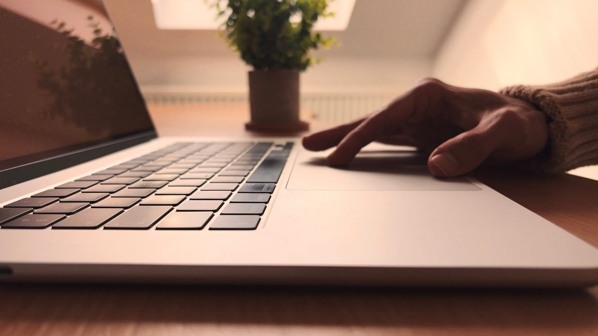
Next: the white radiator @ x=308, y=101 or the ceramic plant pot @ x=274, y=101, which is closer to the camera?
the ceramic plant pot
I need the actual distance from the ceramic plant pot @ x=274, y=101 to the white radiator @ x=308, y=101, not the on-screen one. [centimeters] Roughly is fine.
56 cm
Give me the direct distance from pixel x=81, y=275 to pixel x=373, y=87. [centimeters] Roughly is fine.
99 cm
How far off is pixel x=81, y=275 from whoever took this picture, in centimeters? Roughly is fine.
13 cm
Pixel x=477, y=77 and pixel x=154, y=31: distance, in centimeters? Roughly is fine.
74 cm
